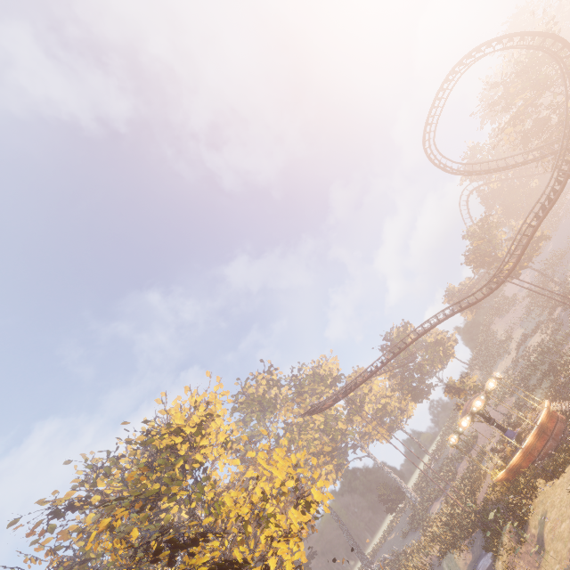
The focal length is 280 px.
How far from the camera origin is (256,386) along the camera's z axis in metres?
66.7

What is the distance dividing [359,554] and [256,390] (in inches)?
1310

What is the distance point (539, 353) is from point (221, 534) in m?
42.5

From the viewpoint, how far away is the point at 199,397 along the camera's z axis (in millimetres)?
20250

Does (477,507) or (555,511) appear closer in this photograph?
(555,511)

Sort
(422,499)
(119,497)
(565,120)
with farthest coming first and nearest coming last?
(422,499)
(565,120)
(119,497)

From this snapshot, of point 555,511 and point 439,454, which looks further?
point 439,454

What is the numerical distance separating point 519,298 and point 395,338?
1031 inches

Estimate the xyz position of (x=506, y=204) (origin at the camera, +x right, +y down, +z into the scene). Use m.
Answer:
(53.68, -19.55, 69.12)

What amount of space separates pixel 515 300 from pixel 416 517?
4790cm

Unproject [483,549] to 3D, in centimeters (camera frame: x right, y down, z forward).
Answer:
(1466, 1953, 2108)

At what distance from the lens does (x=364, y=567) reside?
158 feet

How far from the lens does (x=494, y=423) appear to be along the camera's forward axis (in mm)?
24562

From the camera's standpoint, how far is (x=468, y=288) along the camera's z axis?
6862cm

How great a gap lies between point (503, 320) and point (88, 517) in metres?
76.7

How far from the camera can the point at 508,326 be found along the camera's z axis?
189 feet

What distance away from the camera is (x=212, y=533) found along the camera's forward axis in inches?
494

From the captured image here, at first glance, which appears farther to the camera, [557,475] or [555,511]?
[557,475]

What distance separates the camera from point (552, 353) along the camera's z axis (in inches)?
1364

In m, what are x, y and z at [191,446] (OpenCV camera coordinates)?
(-5.86, 10.08, 17.77)

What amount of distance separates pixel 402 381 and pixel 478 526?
36825 mm

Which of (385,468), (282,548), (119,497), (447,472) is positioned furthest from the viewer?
(385,468)

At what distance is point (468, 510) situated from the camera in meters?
27.1
